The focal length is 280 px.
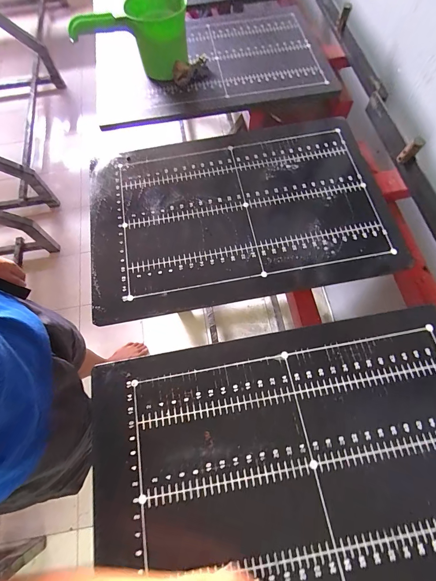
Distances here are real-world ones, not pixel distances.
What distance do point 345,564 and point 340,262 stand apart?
448 mm

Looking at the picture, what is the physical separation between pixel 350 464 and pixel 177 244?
18.20 inches

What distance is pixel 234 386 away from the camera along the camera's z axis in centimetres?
45.1

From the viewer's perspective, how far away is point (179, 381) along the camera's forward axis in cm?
45.6

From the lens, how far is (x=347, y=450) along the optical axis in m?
0.412

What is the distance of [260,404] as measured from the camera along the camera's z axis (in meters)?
0.439

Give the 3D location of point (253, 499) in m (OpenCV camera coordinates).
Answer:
(0.049, 0.295, 0.395)

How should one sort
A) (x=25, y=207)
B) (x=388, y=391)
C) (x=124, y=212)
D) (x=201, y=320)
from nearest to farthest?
(x=388, y=391) < (x=124, y=212) < (x=201, y=320) < (x=25, y=207)

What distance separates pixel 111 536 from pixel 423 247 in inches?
33.03

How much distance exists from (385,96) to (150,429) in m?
0.900

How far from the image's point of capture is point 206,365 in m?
0.464

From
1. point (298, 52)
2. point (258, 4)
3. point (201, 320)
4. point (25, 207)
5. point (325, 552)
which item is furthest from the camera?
point (25, 207)

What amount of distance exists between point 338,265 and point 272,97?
49.0cm

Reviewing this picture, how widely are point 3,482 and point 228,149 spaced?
739mm

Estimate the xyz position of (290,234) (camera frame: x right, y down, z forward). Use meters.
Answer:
(0.143, -0.109, 0.549)

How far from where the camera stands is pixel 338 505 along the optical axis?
0.389 metres

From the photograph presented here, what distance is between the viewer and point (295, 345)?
18.45 inches

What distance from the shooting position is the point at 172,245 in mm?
552

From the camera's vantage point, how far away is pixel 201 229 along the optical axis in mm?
563

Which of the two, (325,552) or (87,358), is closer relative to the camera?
(325,552)

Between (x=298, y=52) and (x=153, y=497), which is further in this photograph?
(x=298, y=52)

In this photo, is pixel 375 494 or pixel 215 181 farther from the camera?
pixel 215 181

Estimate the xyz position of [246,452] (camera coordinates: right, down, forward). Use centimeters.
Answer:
(4.2, 24.1, 41.6)
